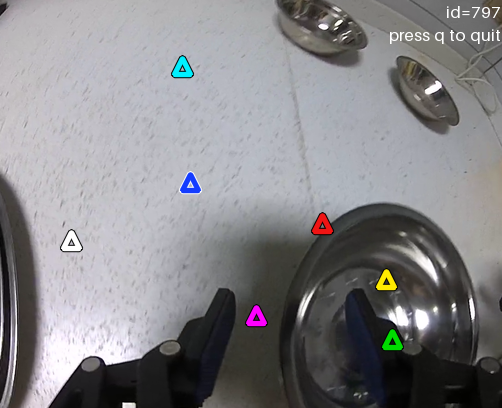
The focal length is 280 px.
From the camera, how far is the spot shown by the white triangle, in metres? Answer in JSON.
{"value_m": 0.129}
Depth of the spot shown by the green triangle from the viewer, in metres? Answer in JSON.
{"value_m": 0.074}
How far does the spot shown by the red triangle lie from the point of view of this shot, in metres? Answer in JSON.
{"value_m": 0.183}
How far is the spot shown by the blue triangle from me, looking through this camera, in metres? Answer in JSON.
{"value_m": 0.165}
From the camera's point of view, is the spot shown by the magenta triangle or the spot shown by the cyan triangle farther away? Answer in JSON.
{"value": "spot shown by the cyan triangle"}
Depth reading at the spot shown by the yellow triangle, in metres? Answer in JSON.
{"value_m": 0.166}
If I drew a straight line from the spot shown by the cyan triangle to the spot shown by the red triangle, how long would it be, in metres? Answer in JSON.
{"value_m": 0.162}
